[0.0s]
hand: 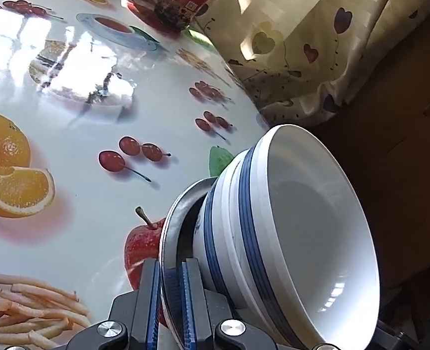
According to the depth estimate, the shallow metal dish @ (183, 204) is 14.5 centimeters from the camera.
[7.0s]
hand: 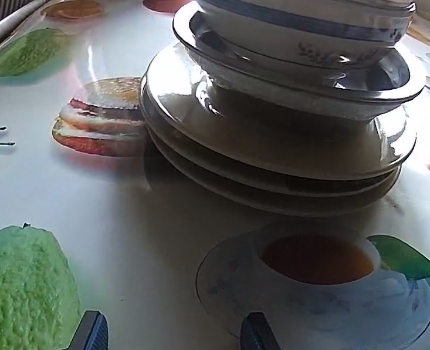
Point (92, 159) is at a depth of 17.9 centimeters.
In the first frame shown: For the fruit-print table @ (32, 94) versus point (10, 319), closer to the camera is point (10, 319).
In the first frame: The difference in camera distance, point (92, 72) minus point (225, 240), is 13.8 centimeters.
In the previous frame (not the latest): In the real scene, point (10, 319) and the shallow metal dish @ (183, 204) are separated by 9.8 centimeters, point to point.
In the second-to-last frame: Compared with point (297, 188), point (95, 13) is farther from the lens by 15.1 centimeters.
